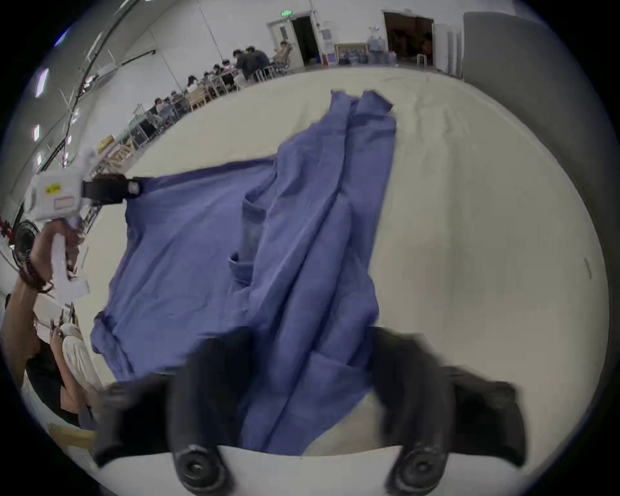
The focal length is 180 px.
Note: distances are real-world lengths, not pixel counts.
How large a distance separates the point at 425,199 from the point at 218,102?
119.9cm

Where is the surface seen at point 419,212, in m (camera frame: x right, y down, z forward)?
(0.102, -0.033, 0.148)

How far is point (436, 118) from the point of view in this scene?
0.782ft

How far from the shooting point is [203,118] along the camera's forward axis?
591mm

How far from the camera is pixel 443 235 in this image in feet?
0.436

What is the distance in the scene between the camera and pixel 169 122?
13.078 feet

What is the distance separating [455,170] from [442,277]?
146mm

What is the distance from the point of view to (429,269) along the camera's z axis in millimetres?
127

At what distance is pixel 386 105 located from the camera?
0.272 metres

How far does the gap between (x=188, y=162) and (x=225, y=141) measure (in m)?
0.105

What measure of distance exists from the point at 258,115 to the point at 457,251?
498mm

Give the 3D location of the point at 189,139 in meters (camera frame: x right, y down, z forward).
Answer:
(-0.406, -0.367, 0.461)

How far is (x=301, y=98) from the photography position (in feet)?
1.277

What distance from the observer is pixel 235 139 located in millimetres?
321

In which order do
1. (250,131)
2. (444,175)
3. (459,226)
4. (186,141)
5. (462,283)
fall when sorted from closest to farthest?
(462,283) → (459,226) → (444,175) → (250,131) → (186,141)

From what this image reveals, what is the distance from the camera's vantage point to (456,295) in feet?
0.354

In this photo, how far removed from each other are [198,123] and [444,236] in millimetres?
892

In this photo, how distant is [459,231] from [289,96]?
577 mm

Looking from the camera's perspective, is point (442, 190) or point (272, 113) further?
point (272, 113)

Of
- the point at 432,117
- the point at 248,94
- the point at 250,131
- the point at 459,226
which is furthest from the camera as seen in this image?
the point at 248,94

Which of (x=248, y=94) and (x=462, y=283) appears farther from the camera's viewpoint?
(x=248, y=94)

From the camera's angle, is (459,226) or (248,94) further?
(248,94)

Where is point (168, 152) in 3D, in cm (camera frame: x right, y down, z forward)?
(-51.0, -34.5, 47.3)
